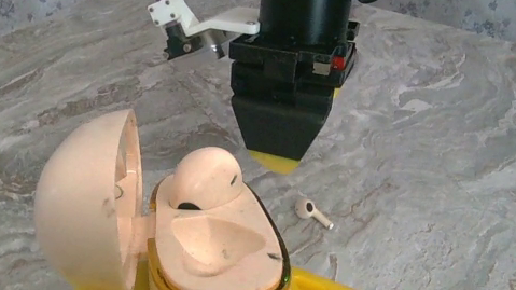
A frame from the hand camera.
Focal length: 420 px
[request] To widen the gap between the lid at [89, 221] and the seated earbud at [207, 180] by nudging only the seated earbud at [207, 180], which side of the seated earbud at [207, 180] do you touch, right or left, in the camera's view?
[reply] Left
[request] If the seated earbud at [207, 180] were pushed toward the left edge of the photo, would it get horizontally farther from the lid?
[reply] No
